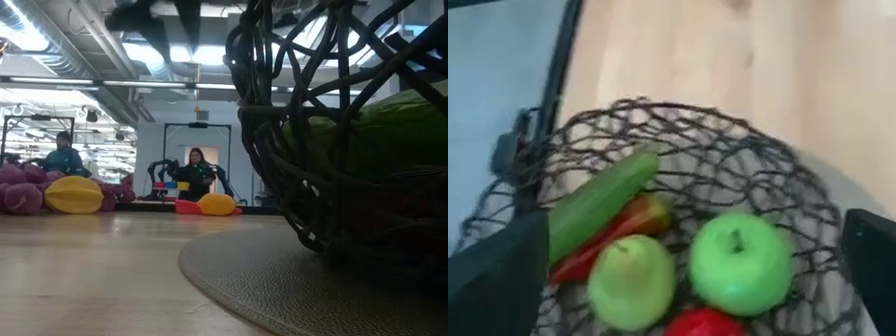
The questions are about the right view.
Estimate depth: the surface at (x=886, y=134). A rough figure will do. Looks like 17 inches.
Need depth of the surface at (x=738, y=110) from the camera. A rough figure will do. Depth: 19 inches.
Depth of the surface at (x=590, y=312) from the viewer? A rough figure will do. 16 inches, roughly.
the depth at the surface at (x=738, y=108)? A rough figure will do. About 19 inches.
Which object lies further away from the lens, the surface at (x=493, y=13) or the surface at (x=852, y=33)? Looks like the surface at (x=493, y=13).
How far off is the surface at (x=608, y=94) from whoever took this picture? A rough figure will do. About 21 inches from the camera.
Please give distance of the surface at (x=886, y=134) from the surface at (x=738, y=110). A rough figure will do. It's about 6 inches.
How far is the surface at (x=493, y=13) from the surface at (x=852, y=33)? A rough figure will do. About 74 inches.
